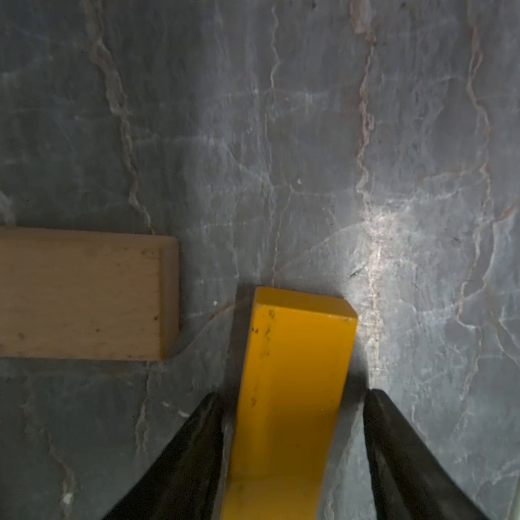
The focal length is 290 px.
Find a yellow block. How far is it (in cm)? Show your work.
Position in the image: (302, 327)
Edge pixels: (238, 402), (336, 417)
Apparent span = sqrt((336 - 238)**2 + (417 - 402)**2) = 99 px
True span ~ 2.8 cm
Distance = focal length * true span / apparent span = 290 * 2.8 / 99 = 8.2 cm
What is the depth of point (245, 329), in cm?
9.3
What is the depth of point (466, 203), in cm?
9.2
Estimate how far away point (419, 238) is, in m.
0.092
